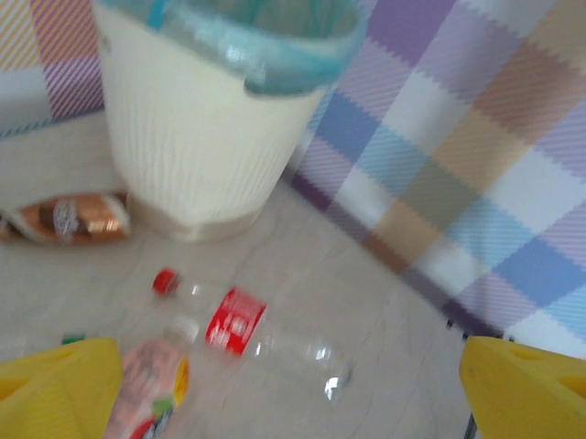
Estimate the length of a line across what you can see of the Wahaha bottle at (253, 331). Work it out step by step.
Actual size ≈ 26.1 cm
Edges: (153, 281), (350, 380)
Size in the image = √((350 - 153)² + (380 - 281)²) = 220 px
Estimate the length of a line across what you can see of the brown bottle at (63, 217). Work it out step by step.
Actual size ≈ 5.5 cm
Edges: (62, 196), (66, 244)
Size in the image = √((66 - 62)² + (244 - 196)²) = 48 px
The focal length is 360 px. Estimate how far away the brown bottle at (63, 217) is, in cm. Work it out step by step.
Depth = focal length · actual size / size in the image = 360 · 5.5 / 48 = 41.2 cm
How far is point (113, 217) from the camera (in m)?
0.41
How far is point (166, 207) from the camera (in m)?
0.43
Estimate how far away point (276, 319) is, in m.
0.46
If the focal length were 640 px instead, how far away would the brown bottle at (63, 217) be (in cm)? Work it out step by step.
Depth = focal length · actual size / size in the image = 640 · 5.5 / 48 = 73.3 cm
